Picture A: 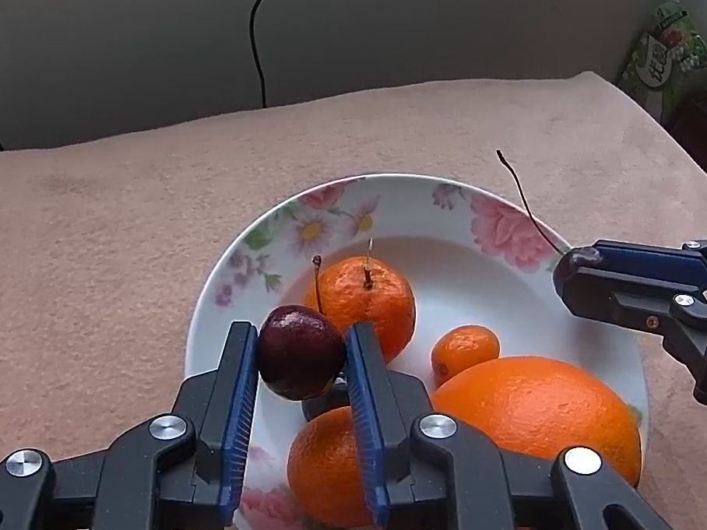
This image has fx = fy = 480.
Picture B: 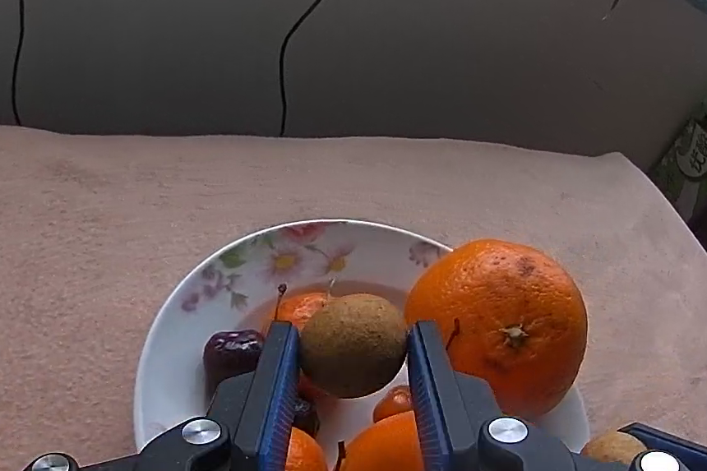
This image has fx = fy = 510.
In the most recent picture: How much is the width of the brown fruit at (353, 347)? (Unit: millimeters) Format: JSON {"value_mm": 25}
